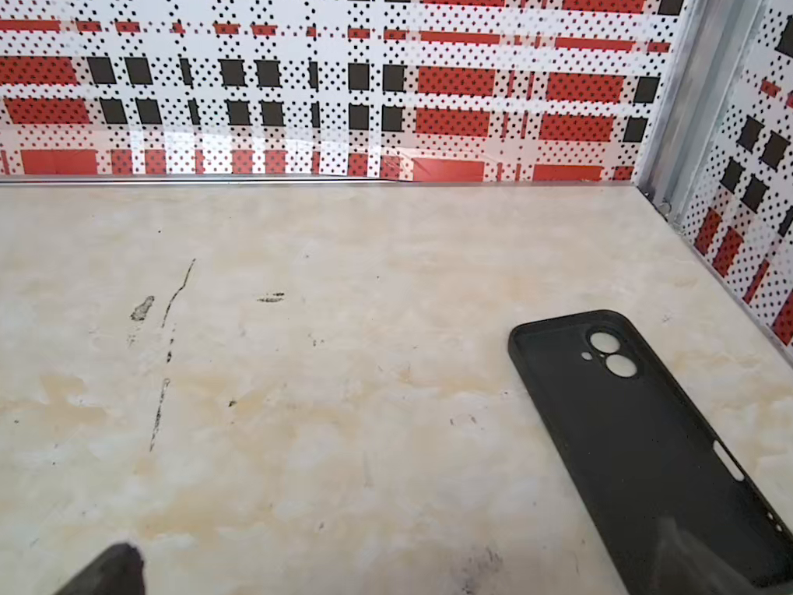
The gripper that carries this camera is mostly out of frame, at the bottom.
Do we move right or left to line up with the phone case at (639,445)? right
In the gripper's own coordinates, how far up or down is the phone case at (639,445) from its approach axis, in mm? 85mm down
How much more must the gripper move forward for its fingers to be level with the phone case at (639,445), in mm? 123mm
